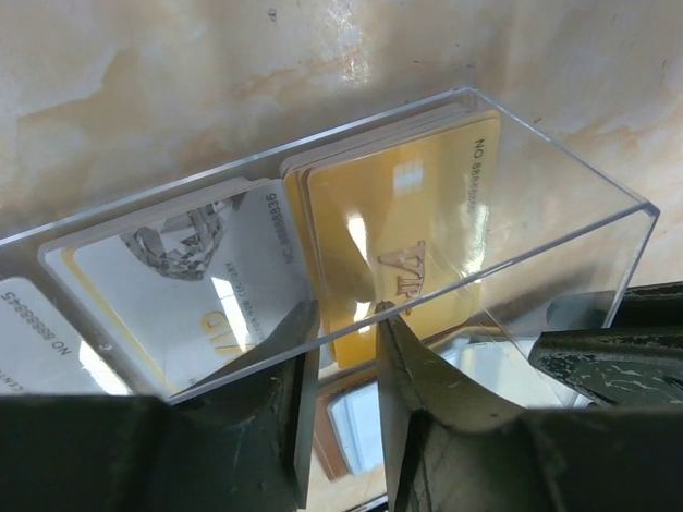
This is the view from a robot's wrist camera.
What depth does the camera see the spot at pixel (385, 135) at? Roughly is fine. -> 129 mm
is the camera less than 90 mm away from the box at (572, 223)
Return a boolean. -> false
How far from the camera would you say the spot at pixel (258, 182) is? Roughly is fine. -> 123 mm
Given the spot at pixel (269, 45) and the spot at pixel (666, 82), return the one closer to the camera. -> the spot at pixel (269, 45)
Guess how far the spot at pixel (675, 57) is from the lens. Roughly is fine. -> 155 mm
